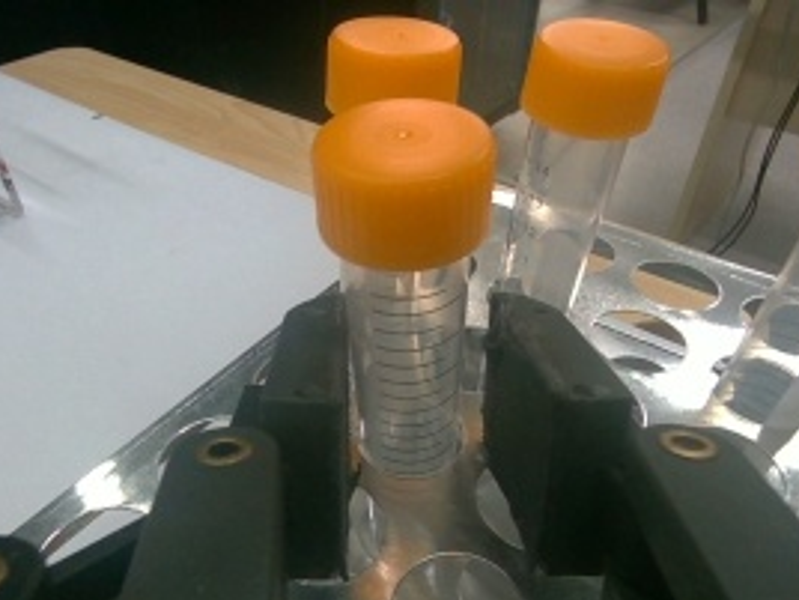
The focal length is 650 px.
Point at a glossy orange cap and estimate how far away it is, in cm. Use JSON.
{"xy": [597, 61], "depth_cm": 9.4}
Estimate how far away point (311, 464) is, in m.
0.077
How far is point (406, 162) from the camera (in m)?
0.067
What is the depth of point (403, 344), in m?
0.085
